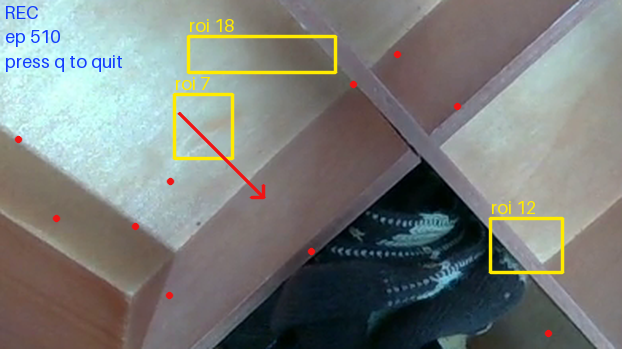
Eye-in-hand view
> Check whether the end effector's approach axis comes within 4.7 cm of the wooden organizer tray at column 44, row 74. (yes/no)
no
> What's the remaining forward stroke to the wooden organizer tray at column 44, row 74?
3.2 cm.
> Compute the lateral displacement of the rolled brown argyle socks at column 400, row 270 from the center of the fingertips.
0.8 cm right to line up with the rolled brown argyle socks at column 400, row 270.
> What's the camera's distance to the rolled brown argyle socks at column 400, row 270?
The rolled brown argyle socks at column 400, row 270 sits about 12.6 cm away.
